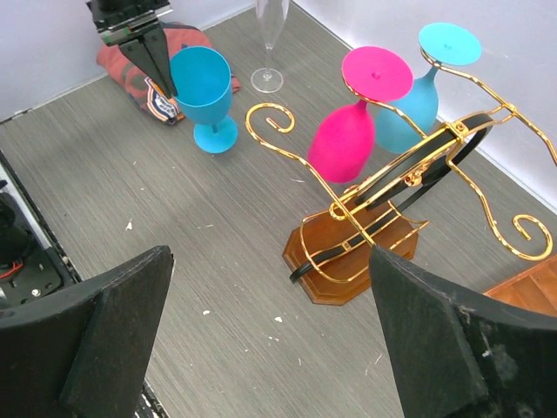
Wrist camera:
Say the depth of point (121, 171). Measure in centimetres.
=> Point (121, 171) is at a depth of 59.2 centimetres.
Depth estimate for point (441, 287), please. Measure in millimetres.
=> In this image, the depth of point (441, 287) is roughly 97 millimetres.
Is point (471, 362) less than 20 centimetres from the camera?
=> yes
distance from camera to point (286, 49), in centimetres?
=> Point (286, 49) has a depth from the camera of 75.5 centimetres.
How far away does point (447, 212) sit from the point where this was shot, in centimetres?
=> From the viewpoint of this photo, point (447, 212) is 60.2 centimetres away.
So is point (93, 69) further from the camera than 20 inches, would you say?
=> yes
